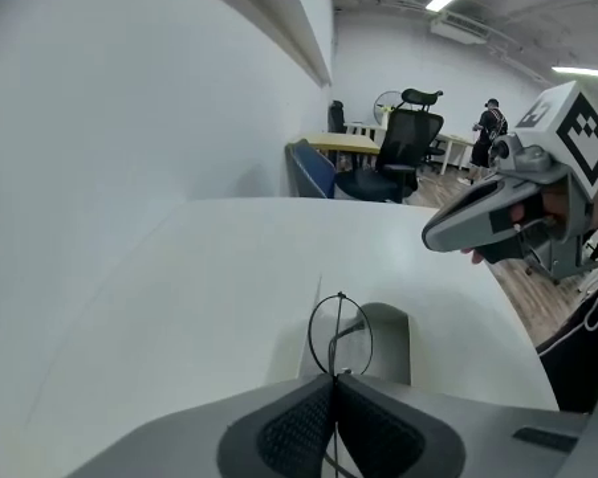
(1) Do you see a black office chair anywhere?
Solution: yes
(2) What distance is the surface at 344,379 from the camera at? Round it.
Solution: ~8 centimeters
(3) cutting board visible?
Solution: no
